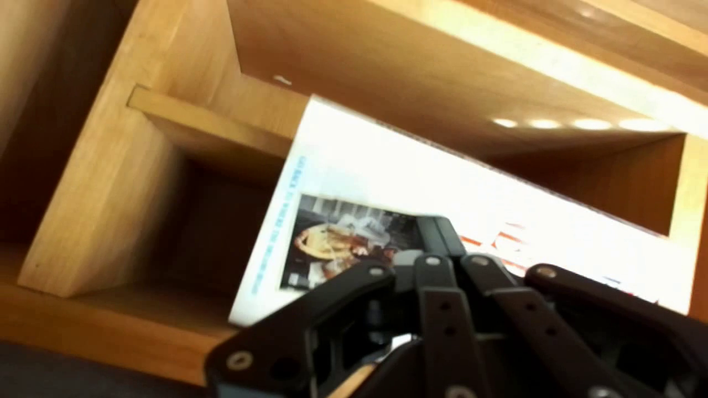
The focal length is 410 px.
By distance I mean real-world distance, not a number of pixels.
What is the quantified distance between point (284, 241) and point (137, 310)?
6.8 cm

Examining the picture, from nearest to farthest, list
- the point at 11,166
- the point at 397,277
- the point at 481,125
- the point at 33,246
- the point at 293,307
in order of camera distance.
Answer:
the point at 293,307
the point at 397,277
the point at 33,246
the point at 11,166
the point at 481,125

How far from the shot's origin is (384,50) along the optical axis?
226mm

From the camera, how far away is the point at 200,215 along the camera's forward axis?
0.971 ft

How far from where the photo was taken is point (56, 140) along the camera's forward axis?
0.241 meters

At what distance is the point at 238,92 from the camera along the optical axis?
1.025ft

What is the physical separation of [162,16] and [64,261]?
0.105 meters

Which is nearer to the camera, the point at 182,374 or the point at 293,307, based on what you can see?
the point at 293,307

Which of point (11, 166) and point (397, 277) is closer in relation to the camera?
point (397, 277)

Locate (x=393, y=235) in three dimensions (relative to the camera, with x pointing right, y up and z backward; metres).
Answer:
(0.015, -0.014, -0.166)

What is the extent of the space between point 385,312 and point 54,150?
0.764 ft

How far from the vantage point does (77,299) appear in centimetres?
15.6

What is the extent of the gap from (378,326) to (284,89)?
0.242m

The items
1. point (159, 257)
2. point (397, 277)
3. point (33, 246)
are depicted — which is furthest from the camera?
point (159, 257)

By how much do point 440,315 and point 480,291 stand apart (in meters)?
0.023

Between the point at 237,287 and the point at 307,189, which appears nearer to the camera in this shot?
the point at 307,189

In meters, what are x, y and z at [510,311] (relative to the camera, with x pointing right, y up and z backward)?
(0.036, -0.026, -0.095)

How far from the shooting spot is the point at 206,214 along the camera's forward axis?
297 mm

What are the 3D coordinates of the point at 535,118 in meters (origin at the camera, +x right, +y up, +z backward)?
(0.111, 0.051, -0.252)

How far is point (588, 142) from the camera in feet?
0.860

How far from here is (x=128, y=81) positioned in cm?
16.3

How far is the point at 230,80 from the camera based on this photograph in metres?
0.287

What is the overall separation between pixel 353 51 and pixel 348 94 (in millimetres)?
61
